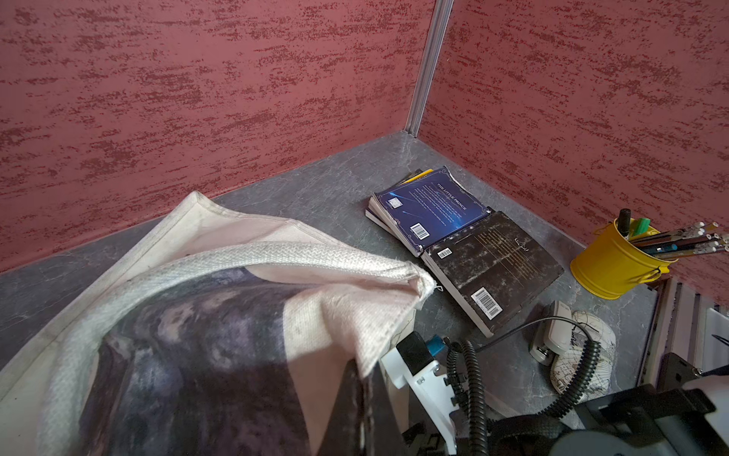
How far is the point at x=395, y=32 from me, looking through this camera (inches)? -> 24.7
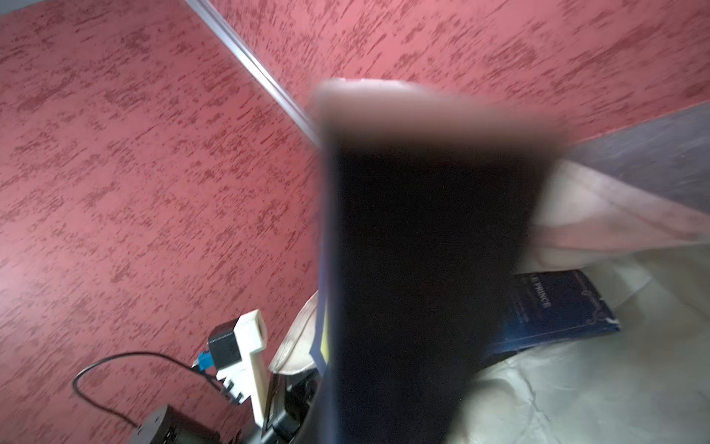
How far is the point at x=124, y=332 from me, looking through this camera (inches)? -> 20.9
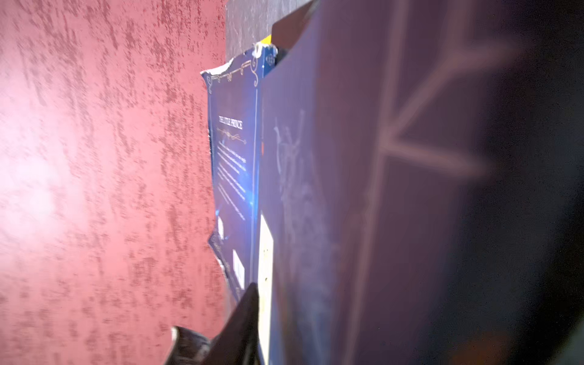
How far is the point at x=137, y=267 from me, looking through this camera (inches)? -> 20.1
